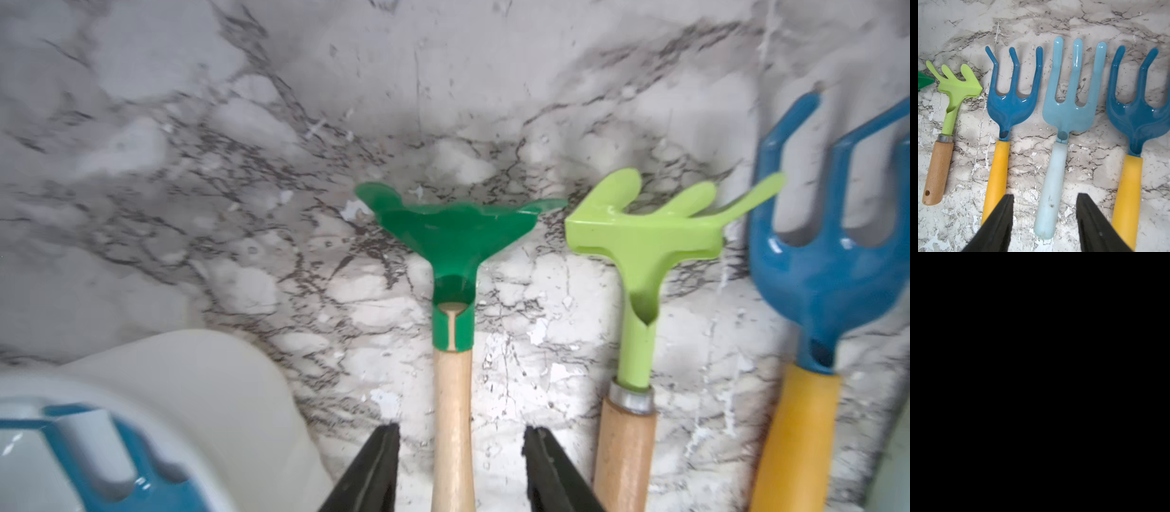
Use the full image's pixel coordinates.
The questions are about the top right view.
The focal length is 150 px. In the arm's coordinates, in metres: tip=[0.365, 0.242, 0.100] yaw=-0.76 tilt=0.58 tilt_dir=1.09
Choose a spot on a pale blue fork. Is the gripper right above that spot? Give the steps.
Pale blue fork: pixel (1071, 104)
Going straight down, the gripper lands at: (1052, 175)
Offset right in the image ≈ 0.020 m
Offset up in the image ≈ 0.077 m
Image right, in the arm's axes = (cos(yaw), sin(yaw)) = (cos(-0.76), sin(-0.76)) = (0.725, -0.689)
Image up, in the arm's axes = (-sin(yaw), cos(yaw)) = (0.689, 0.725)
Move = offset right · image right + offset up · image up = 0.020 · (0.725, -0.689) + 0.077 · (0.689, 0.725) = (0.068, 0.042) m
New position = tip + move = (0.365, 0.242) + (0.068, 0.042) = (0.433, 0.284) m
Distance to move = √(0.068² + 0.042²) = 0.080 m
Lined up (within 0.02 m)? 0.080 ≥ 0.02, so no
